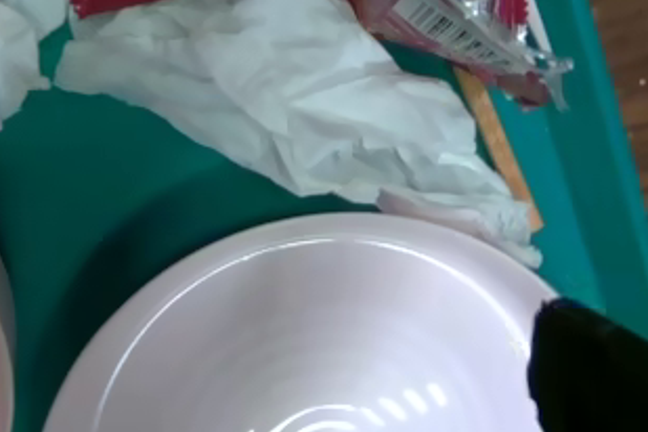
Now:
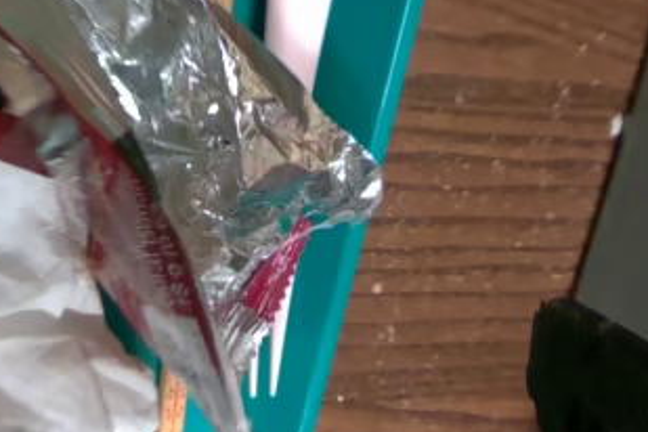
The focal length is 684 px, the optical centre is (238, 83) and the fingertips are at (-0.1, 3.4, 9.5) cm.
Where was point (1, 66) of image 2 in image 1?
out of view
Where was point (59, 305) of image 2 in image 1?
[358, 60]
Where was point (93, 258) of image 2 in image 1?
[363, 20]
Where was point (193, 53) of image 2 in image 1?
out of view
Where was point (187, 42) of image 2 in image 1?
out of view
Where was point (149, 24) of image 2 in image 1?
out of view
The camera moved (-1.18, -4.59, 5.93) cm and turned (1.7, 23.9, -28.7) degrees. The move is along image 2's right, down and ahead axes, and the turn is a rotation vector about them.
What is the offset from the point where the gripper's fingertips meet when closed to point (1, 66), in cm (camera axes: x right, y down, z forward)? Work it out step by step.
Match in image 1: out of view, so can't triangulate
Depth ≈ 9.0 cm
Right of the camera = (x - centre x) × depth / focal length = (1 - 238) × 9.0 / 684 = -3.1 cm
Down from the camera = (y - centre y) × depth / focal length = (66 - 83) × 9.0 / 684 = -0.2 cm
From the fingertips = (right, down, depth) - fingertips = (-3.1, -0.2, 9.0) - (-0.1, 3.4, 9.5) = (-3.0, -3.6, -0.5) cm
If I closed now, would that point be between the fingertips? no
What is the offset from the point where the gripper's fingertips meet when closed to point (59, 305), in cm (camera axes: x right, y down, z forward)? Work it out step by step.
Match in image 1: (358, 60)
Lens distortion: small
Corrected for the turn = (358, 60) rotated by (-1.7, -23.9, 28.7) degrees = (71, 69)
Parallax in y = 69 - 305 = -236 px
Pixels from centre = 69 - 83 = -14 px
Depth = (focal length × move down - pixels from centre × move ahead) / parallax = (684 × (-4.59) - (-14) × 5.93) / (-236) = (-3139.56 - (-83.02)) / (-236) = -3056.54 / (-236) = 13.0 cm
Right of the camera = (x - centre x) × depth / focal length = (59 - 238) × 13.0 / 684 = -3.4 cm
Down from the camera = (y - centre y) × depth / focal length = (305 - 83) × 13.0 / 684 = 4.2 cm
From the fingertips = (right, down, depth) - fingertips = (-3.4, 4.2, 13.0) - (-0.1, 3.4, 9.5) = (-3.3, 0.8, 3.5) cm
If I closed now, would that point be between the fingertips? no
